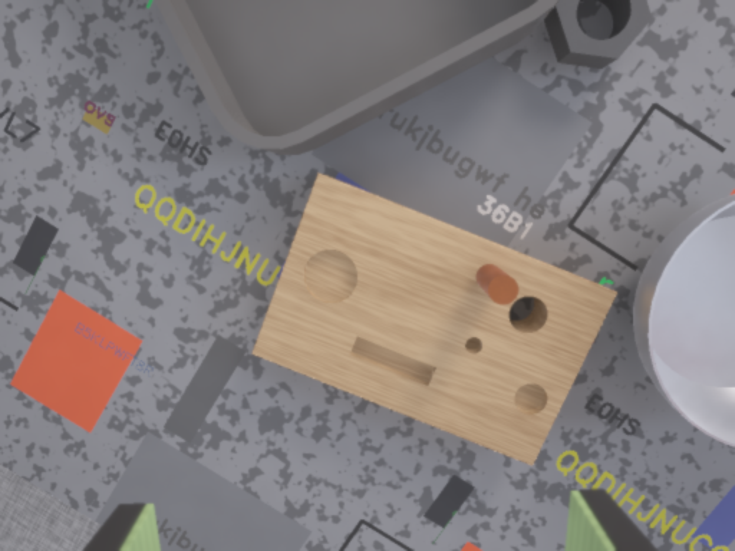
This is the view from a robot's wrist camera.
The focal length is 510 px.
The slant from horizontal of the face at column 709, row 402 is 57°.
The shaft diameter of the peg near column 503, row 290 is 0.5 inches.
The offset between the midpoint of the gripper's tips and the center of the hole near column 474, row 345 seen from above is 1.8 inches.
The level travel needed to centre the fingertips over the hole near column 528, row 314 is 2.8 inches.
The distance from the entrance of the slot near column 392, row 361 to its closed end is 0.2 inches.
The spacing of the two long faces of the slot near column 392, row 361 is 0.4 inches.
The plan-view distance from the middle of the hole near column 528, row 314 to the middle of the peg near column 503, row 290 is 1.1 inches.
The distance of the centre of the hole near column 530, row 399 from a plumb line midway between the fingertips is 3.3 inches.
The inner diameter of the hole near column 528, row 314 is 0.7 inches.
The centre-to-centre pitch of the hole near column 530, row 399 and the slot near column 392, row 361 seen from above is 2.9 inches.
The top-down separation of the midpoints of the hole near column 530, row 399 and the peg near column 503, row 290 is 2.6 inches.
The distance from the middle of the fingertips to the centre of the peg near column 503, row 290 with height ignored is 2.2 inches.
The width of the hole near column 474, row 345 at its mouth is 0.3 inches.
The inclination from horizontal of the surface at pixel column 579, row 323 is 0°.
